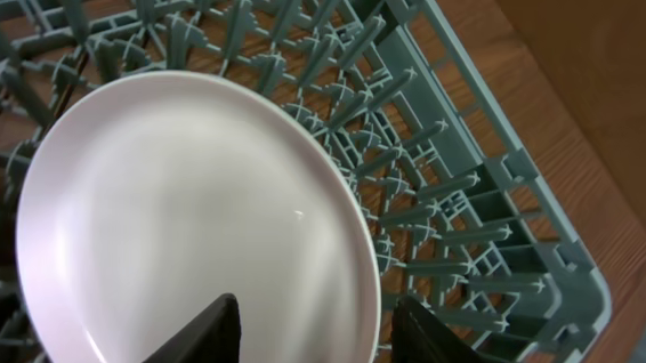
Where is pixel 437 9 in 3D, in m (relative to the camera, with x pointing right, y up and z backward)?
(0.102, 0.153, -0.329)

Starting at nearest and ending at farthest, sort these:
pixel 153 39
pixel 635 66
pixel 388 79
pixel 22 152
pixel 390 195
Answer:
1. pixel 22 152
2. pixel 153 39
3. pixel 390 195
4. pixel 388 79
5. pixel 635 66

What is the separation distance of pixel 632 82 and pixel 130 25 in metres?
0.562

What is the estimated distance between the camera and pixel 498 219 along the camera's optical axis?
1.252ft

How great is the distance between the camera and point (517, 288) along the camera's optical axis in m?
0.324

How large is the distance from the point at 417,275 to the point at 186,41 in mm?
297

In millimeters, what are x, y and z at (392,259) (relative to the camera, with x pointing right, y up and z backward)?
(62, -70, -335)

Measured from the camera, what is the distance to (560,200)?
48.0 centimetres

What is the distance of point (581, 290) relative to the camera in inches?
13.45

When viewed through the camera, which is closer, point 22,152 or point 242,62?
point 22,152

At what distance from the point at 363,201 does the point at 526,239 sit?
0.539ft

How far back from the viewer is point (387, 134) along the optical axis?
39.0cm

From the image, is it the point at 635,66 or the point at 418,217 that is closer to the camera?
the point at 418,217

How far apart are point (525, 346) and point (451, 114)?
8.68 inches

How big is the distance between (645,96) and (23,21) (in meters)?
0.646

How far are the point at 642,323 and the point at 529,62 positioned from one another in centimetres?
37.3

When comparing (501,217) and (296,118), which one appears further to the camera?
(501,217)

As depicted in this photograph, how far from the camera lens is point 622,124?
487 millimetres

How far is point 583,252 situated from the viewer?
0.330 metres

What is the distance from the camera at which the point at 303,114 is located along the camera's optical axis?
334 mm

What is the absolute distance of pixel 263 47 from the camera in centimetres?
35.4

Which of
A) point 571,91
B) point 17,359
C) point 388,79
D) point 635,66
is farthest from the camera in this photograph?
point 571,91

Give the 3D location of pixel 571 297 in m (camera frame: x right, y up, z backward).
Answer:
(0.233, -0.109, -0.350)
